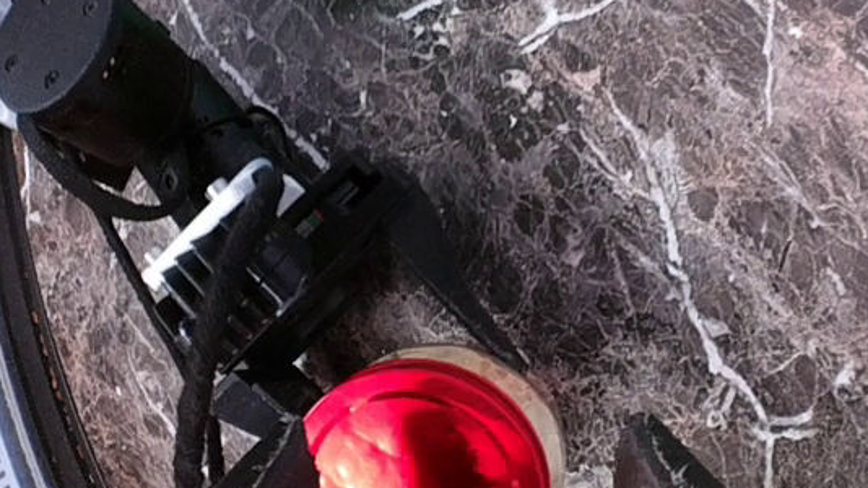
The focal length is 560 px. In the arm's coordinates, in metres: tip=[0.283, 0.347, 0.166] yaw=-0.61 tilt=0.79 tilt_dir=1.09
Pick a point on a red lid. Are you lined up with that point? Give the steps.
Red lid: pixel (431, 461)
Where the gripper would land, going straight down: (480, 428)
Offset right in the picture: about -0.011 m
Offset up in the picture: about -0.007 m
Picture right, in the arm's axes = (cos(yaw), sin(yaw)) = (cos(-0.61), sin(-0.61)) = (0.820, -0.573)
Picture up, in the arm's axes = (-sin(yaw), cos(yaw)) = (0.573, 0.820)
Move = offset right * picture right + offset up * picture up = -0.011 * (0.820, -0.573) + (-0.007) * (0.573, 0.820) = (-0.013, 0.001) m
Goal = tip + move = (0.283, 0.347) + (-0.013, 0.001) = (0.270, 0.348) m
Distance to move = sqrt((-0.013)^2 + 0.001^2) = 0.013 m
Lined up (within 0.02 m)? 0.013 < 0.02, so yes
